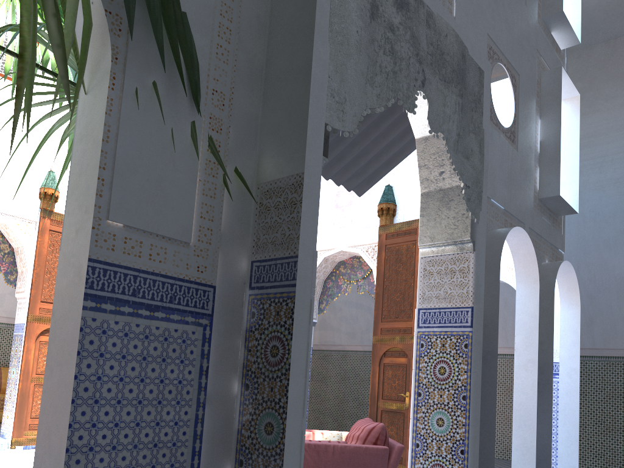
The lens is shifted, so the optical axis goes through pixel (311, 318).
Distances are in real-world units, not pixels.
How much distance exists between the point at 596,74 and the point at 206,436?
7108 mm

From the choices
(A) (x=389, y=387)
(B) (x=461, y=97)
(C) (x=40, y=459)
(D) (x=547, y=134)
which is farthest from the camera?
(A) (x=389, y=387)

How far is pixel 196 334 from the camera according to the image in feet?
5.12

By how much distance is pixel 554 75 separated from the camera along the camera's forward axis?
3931mm

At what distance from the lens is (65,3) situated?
1.20 m

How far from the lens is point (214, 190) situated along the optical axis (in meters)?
1.62

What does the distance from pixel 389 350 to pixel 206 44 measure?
155 inches

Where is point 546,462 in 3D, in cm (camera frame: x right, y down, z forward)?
(156, 96, 355)

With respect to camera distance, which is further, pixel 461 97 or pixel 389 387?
pixel 389 387

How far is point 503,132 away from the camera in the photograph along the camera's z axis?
3.40 m

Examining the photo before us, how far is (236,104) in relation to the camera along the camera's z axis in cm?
171

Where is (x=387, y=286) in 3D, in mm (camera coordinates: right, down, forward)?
(750, -315, 5321)

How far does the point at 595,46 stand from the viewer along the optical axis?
261 inches

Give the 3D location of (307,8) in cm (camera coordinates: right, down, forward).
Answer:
(-1, -99, 171)

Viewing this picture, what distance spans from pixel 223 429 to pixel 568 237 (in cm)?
610

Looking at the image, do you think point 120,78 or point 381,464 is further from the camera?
point 381,464

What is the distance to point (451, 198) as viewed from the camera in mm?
2462

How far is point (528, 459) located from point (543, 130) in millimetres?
2370

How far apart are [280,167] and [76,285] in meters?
0.78

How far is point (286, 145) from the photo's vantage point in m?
1.69

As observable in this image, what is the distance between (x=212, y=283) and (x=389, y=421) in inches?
150

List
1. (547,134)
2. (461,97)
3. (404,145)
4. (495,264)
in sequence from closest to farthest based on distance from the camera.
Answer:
(461,97) → (495,264) → (404,145) → (547,134)
